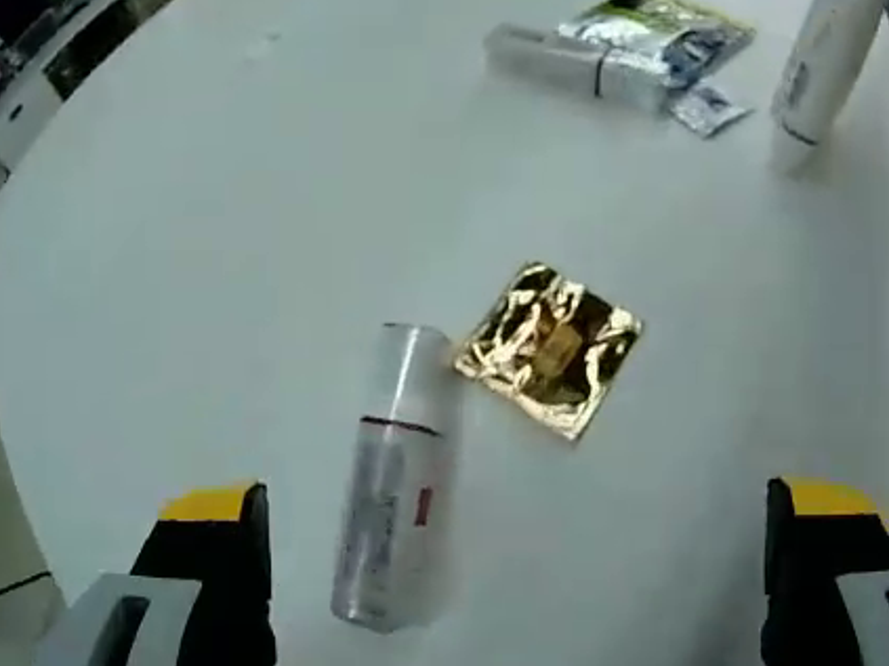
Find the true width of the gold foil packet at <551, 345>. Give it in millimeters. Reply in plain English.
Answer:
The gold foil packet at <551, 345> measures 62 mm across.
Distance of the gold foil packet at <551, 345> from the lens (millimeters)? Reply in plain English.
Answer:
In camera coordinates, the gold foil packet at <551, 345> has a depth of 195 mm.
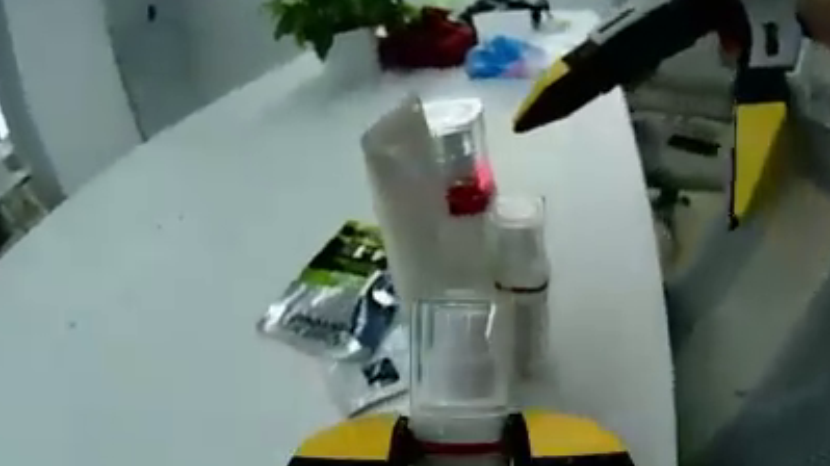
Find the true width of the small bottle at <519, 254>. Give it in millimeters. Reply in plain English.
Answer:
The small bottle at <519, 254> measures 26 mm across.
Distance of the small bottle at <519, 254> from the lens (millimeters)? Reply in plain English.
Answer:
In camera coordinates, the small bottle at <519, 254> has a depth of 207 mm.
